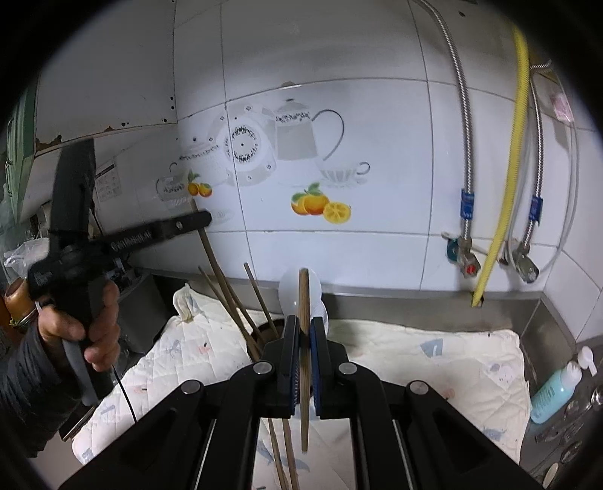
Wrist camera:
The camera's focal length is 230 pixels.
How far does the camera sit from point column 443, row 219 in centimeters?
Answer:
32.0 centimeters
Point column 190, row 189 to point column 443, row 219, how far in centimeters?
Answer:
47.7 centimeters
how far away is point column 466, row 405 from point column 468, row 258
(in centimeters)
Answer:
24.8 centimeters
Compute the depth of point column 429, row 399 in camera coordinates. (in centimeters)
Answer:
5.8 centimeters
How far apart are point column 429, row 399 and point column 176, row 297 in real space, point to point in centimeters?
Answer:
56.4 centimeters
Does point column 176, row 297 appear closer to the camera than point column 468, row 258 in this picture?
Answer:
Nope
